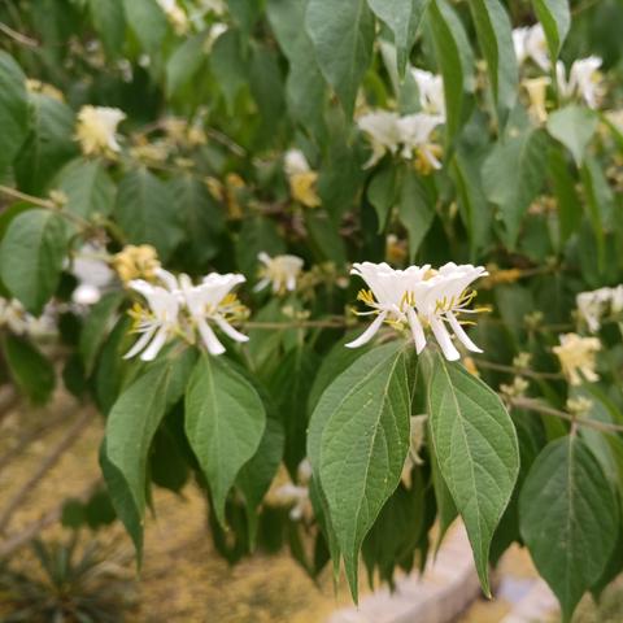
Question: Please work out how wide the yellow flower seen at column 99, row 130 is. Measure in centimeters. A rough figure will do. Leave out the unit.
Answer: 2

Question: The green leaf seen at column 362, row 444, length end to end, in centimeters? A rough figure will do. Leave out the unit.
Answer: 6

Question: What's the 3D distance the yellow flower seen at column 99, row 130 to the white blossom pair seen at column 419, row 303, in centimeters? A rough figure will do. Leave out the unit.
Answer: 23

